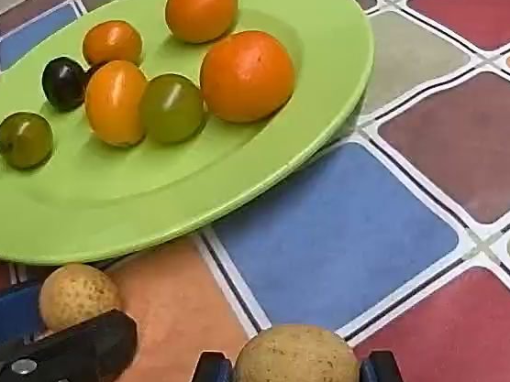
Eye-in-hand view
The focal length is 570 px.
Name the smaller of the two real objects: the orange fruit at (249,78) or the green tomato at (172,107).
Answer: green tomato
Which direction, right or left, would a robot push the green plate at (95,201) to get it to the green tomato at (172,107)?
Answer: right
one word, left or right: which side of the green tomato at (172,107) is the orange fruit at (249,78) on in the picture?
Answer: right
Using the orange fruit at (249,78) as the origin, is the green plate at (95,201) up or down along the image's vertical axis?
Answer: down
quick one: in the image, would the green tomato at (172,107) go down or up to get to the green plate at (95,201)?
Answer: down
